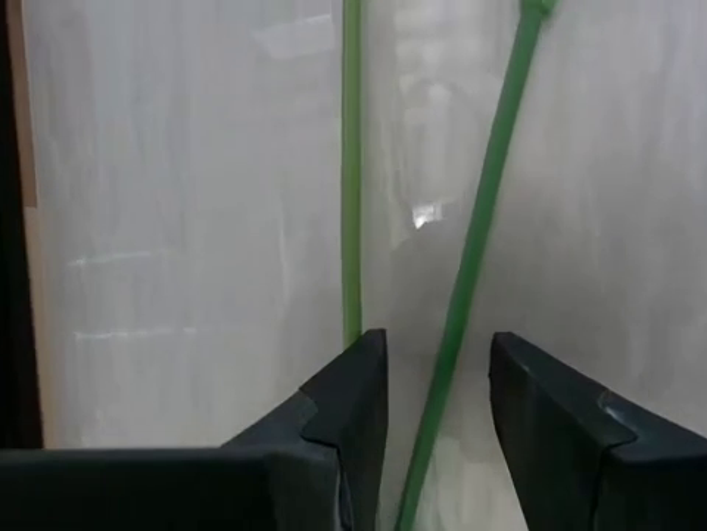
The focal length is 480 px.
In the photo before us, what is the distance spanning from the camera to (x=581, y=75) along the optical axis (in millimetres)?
96

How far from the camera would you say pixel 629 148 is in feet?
0.307

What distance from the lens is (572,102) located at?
9.6 cm

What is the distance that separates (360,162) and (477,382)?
5.6 centimetres

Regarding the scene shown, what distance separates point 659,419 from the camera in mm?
62

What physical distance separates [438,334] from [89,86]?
0.356 ft

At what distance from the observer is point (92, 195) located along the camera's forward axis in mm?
129

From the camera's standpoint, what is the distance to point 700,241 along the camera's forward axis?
0.090m

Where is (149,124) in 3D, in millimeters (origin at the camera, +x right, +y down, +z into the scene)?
(-51, -35, 124)

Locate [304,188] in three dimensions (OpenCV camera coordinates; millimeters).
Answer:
(-11, -18, 113)

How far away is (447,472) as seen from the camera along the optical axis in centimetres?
10.6

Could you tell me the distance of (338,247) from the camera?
0.365 feet

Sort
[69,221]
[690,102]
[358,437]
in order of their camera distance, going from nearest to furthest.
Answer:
[358,437] → [690,102] → [69,221]

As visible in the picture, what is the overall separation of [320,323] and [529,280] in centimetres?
4.8

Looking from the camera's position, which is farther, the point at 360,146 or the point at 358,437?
the point at 360,146

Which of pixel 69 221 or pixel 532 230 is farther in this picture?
pixel 69 221

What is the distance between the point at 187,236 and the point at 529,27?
0.092 metres

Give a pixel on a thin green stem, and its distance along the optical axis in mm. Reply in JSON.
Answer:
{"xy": [470, 280], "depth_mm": 103}
